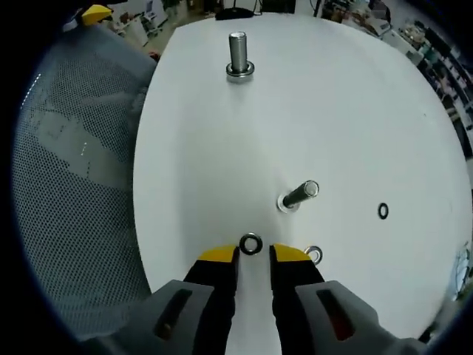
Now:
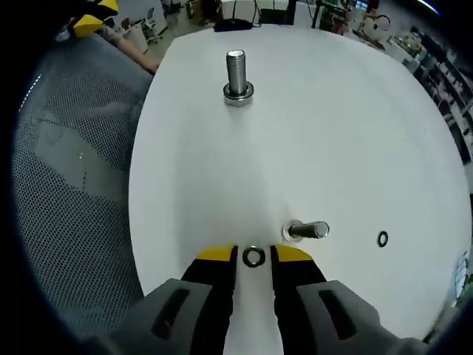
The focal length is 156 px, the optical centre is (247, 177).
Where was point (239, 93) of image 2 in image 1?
[241, 71]
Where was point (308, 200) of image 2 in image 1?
[305, 167]
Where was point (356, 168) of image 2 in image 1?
[353, 143]
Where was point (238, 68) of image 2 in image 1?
[240, 48]
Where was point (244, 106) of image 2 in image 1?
[245, 83]
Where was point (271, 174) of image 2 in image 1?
[270, 142]
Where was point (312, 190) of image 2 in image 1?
[310, 159]
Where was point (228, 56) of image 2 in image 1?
[230, 37]
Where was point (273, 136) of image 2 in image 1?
[272, 109]
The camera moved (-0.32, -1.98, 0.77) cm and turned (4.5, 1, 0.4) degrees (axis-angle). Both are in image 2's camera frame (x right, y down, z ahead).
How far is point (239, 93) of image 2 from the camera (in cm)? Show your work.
In image 1: (241, 71)
Lens distortion: too large to triangulate
Estimated depth ≈ 16.5 cm
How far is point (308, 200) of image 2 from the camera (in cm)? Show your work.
In image 1: (305, 167)
Lens distortion: small
With the camera's turn undone = (305, 167) rotated by (-4.5, -1, -0.4) degrees = (302, 179)
Parallax in y = 179 - 200 = -21 px
Pixels from centre = 179 - 177 = 2 px
Depth = (focal length · move down - pixels from centre · move ahead) / parallax = (156 · (-1.98) - 2 · 0.77) / (-21) = (-308.88 - 1.54) / (-21) = -310.42 / (-21) = 14.8 cm
